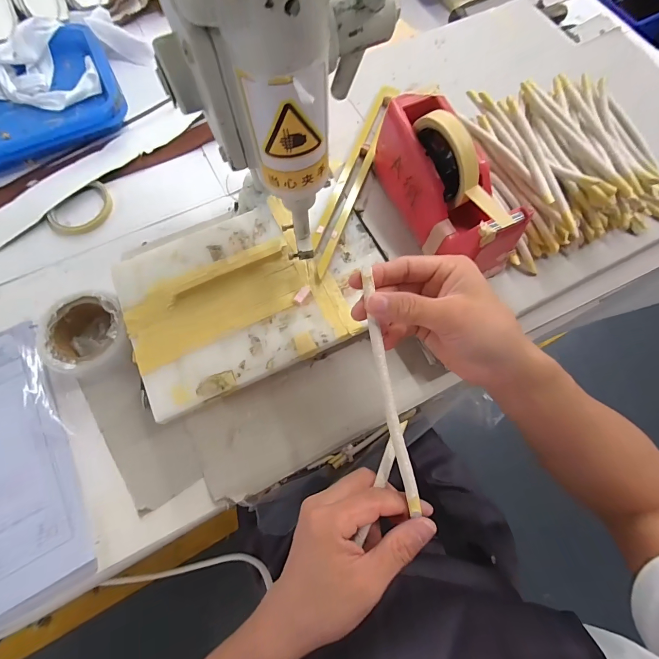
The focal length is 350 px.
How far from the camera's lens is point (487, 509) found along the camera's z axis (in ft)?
1.742

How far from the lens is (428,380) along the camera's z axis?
0.436m

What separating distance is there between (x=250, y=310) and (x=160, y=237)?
0.692 feet

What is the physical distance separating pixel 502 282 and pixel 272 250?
270mm

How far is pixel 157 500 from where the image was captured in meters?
0.387

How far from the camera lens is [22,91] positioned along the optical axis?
1.765 ft

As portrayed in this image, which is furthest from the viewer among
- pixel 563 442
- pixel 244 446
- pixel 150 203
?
pixel 150 203

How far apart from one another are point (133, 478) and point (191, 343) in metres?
0.167

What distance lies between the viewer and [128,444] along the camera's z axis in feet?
1.332

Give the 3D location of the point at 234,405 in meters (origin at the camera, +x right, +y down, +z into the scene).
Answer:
(-0.111, 0.089, 0.414)

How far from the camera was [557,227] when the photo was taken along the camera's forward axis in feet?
1.286

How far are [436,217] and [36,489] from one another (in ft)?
1.739

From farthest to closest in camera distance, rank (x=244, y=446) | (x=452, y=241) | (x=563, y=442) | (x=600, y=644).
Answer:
(x=244, y=446), (x=452, y=241), (x=563, y=442), (x=600, y=644)

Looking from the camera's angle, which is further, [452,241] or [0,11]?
[0,11]

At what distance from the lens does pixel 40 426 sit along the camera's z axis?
1.343 ft

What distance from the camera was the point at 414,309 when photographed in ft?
0.820

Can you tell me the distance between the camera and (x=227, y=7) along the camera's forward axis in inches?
6.27

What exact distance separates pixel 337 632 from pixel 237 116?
13.34 inches

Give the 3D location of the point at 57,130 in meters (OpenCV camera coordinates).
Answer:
(-0.389, -0.285, 0.506)

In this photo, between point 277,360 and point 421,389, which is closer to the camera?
point 277,360

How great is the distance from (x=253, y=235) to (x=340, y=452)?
363 mm

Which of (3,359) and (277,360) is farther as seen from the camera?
(3,359)

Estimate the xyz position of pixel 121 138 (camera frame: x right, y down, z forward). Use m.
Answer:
(-0.313, -0.288, 0.533)
